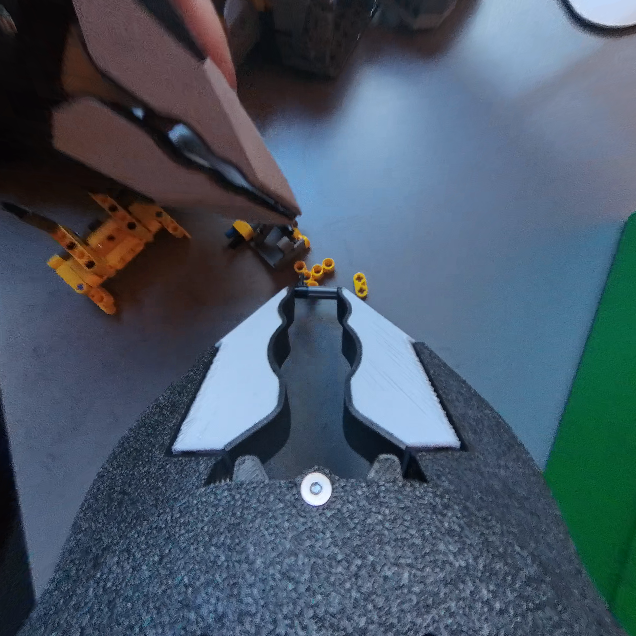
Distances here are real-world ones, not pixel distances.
(1) how far between the spot at pixel (144, 195) and the spot at pixel (538, 212)
Solution: About 225 mm
(2) How far does the spot at pixel (144, 195) lie from the point of view of this shot?
Solution: About 121 mm
(3) What's the length of the vector from the spot at pixel (470, 64) to the spot at pixel (176, 94)?
Solution: About 218 mm
(4) Which is nearest the camera out of the spot at pixel (630, 221) and the spot at pixel (593, 447)?
Solution: The spot at pixel (593, 447)
(5) What is the Euclidean distance between the spot at pixel (593, 447) and the spot at pixel (630, 221)?
Solution: About 138 mm
(6) Let me know the depth of the spot at pixel (470, 64).
Solution: About 198 mm
(7) the spot at pixel (176, 94) vs the spot at pixel (538, 212), which is further away
Solution: The spot at pixel (538, 212)
(8) Let me know the depth of the spot at pixel (79, 357).
Solution: About 175 mm
